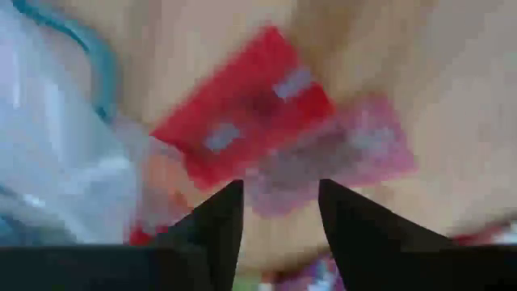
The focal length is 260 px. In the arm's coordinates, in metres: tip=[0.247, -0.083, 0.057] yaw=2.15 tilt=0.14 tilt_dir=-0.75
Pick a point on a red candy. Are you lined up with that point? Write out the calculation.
Red candy: pixel (245, 117)
Where the gripper would land: (290, 142)
Error right in the picture ≈ -0.028 m
Error up in the picture ≈ 0.015 m
Picture right, in the arm's axes = (cos(yaw), sin(yaw)) = (cos(2.15), sin(2.15)) = (-0.547, 0.837)
Picture up, in the arm's axes = (-sin(yaw), cos(yaw)) = (-0.837, -0.547)
Move = error right × picture right + error up × picture up = -0.028 × (-0.547, 0.837) + 0.015 × (-0.837, -0.547) = (0.003, -0.032) m
New position = tip + move = (0.247, -0.083) + (0.003, -0.032) = (0.250, -0.115) m
Length of the move = √(0.003² + (-0.032)²) = 0.032 m
Lined up (within 0.02 m)? 0.032 ≥ 0.02, so no
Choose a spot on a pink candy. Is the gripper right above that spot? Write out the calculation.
Pink candy: pixel (343, 158)
Where the gripper would land: (290, 142)
Error right in the picture ≈ 0.033 m
Error up in the picture ≈ -0.010 m
Picture right, in the arm's axes = (cos(yaw), sin(yaw)) = (cos(2.15), sin(2.15)) = (-0.547, 0.837)
Picture up, in the arm's axes = (-sin(yaw), cos(yaw)) = (-0.837, -0.547)
Move = error right × picture right + error up × picture up = 0.033 × (-0.547, 0.837) + (-0.010) × (-0.837, -0.547) = (-0.010, 0.033) m
New position = tip + move = (0.247, -0.083) + (-0.010, 0.033) = (0.237, -0.050) m
Length of the move = √((-0.010)² + 0.033²) = 0.034 m
Lined up (within 0.02 m)? 0.034 ≥ 0.02, so no
